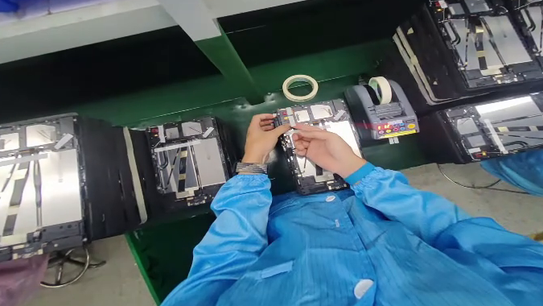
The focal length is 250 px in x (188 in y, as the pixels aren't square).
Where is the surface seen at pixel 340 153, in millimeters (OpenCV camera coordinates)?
(120, 0, 436)

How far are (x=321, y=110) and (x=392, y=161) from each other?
31.9cm

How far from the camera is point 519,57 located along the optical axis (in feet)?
1.274

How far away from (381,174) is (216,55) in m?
0.367

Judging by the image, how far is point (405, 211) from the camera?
0.386m

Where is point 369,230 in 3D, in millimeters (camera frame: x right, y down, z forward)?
(117, 119, 312)

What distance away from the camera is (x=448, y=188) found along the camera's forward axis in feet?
4.426

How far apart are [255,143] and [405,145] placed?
44.4cm

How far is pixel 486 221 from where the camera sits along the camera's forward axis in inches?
14.23

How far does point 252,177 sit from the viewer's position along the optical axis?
46.7 centimetres

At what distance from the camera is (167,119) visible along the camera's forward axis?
0.770m

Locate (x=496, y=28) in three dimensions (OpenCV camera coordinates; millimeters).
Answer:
(421, -305, 393)

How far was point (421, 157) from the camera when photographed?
2.137ft

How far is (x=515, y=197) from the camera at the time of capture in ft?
4.383

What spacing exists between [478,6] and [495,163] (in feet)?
2.803

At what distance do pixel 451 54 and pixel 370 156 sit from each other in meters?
0.403

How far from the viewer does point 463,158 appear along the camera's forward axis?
0.503 meters
